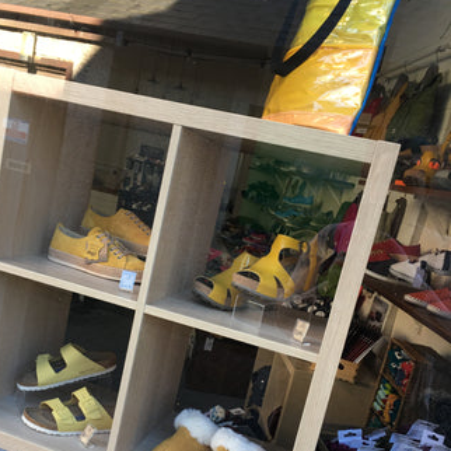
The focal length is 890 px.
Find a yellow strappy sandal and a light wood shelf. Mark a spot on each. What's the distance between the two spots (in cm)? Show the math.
Yellow strappy sandal: pixel (280, 271), depth ≈ 187.6 cm
Light wood shelf: pixel (66, 279), depth ≈ 189.5 cm
Offset in the image plane ≈ 45.4 cm
Depth offset = 189.5 - 187.6 = 1.9 cm
Straight-line distance = √(offset in the image plane² + depth offset²) = √(45.4² + 1.9²) = 45.4 cm
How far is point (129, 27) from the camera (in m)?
2.053
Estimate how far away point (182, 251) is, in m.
1.910
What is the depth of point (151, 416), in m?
1.995
